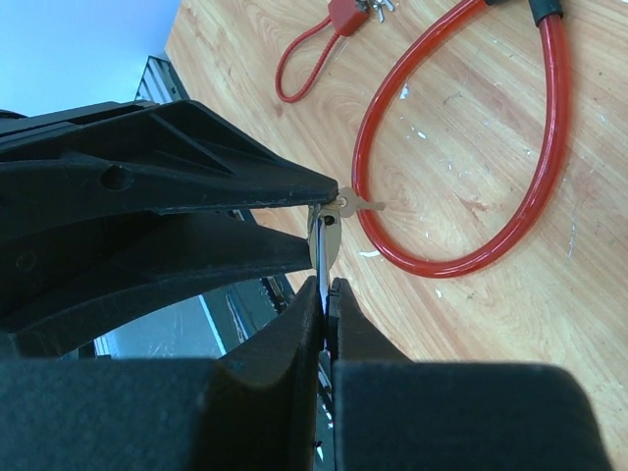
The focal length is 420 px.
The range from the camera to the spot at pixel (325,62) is 16.5 inches.
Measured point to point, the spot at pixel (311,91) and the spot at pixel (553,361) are 12.9 inches apart.
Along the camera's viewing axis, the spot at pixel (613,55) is 9.1 inches out.
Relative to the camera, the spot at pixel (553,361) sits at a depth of 10.0 inches.
